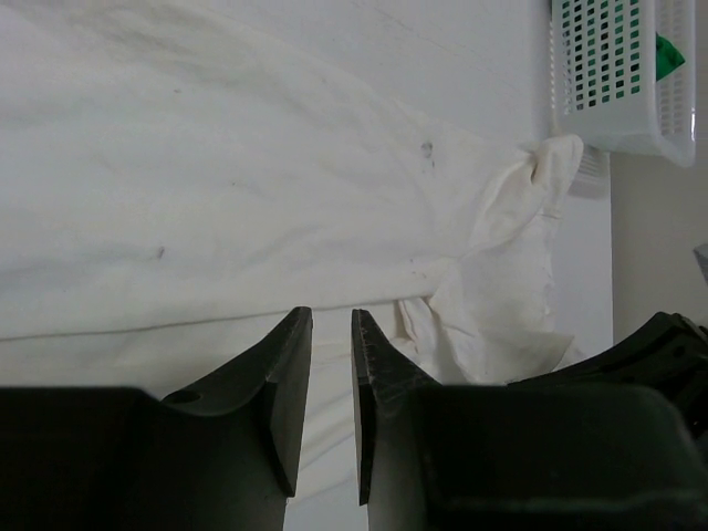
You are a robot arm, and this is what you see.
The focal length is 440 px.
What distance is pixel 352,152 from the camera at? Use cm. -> about 26.4cm
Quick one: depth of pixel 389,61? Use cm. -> about 29.1cm
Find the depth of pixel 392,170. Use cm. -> about 29.0cm
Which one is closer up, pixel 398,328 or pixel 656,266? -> pixel 398,328
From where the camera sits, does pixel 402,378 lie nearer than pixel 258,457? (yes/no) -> no
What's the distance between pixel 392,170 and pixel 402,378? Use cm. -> about 22.4cm
